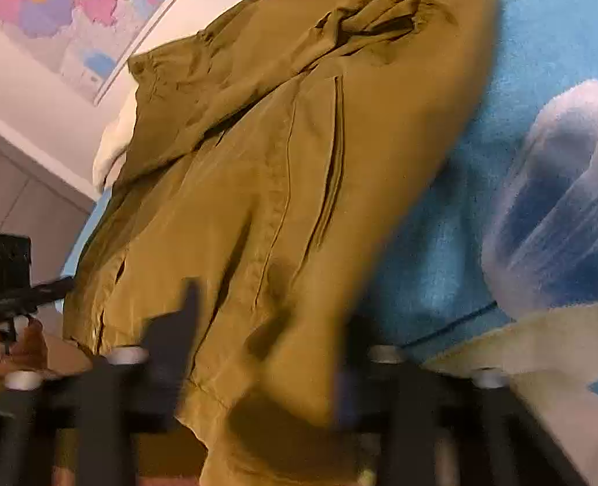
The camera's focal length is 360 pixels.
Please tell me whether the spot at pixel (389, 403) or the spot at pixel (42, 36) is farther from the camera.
The spot at pixel (42, 36), it's more distant.

